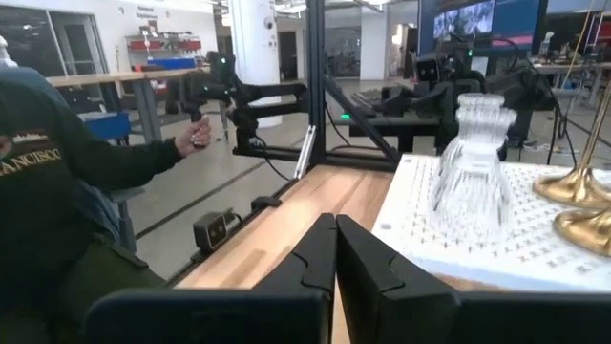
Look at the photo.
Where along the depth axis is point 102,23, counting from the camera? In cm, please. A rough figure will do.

~400 centimeters

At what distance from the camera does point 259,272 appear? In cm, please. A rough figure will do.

~43 centimeters

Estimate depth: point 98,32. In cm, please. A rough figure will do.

~398 centimeters

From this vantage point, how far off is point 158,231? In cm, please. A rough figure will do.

~200 centimeters

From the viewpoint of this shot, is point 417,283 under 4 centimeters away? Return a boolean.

false

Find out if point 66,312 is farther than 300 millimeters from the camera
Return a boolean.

true

